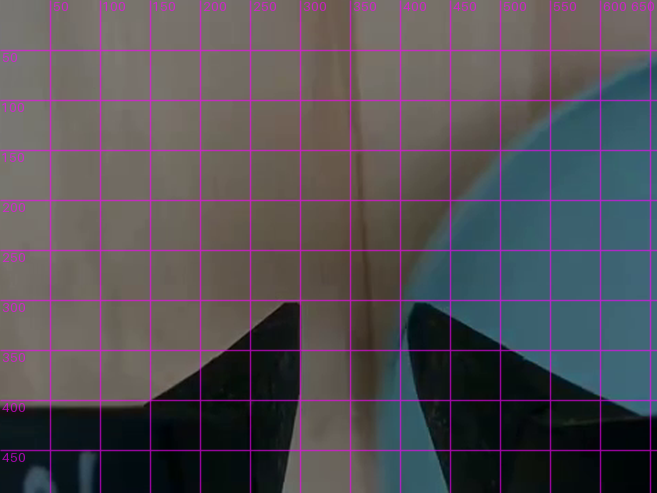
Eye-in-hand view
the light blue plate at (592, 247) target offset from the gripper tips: 7 cm to the right, 1 cm up and 2 cm forward
